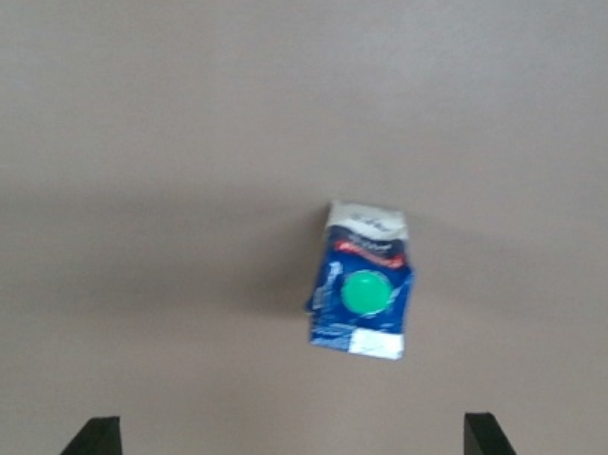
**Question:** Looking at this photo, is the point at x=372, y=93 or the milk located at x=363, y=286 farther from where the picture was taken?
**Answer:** the point at x=372, y=93

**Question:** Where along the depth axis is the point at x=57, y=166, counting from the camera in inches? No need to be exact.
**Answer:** 25 in

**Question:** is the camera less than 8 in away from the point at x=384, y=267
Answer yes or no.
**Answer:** no

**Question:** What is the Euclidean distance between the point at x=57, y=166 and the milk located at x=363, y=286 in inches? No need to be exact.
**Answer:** 15 in

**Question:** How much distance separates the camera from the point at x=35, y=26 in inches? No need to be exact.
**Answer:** 24 in

